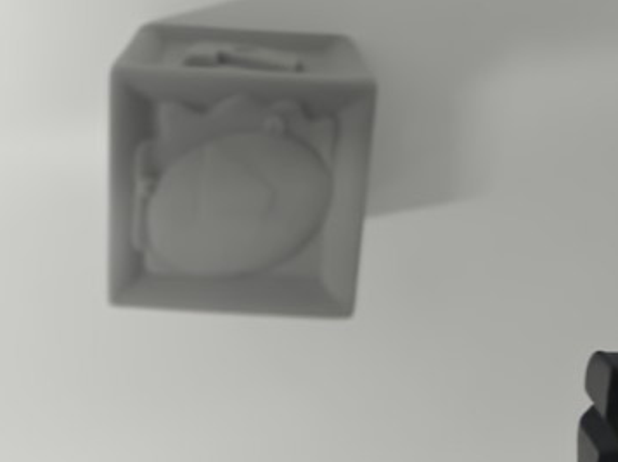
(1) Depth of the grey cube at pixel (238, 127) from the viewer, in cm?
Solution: 17.8 centimetres
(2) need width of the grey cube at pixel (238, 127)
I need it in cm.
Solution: 5.2 centimetres
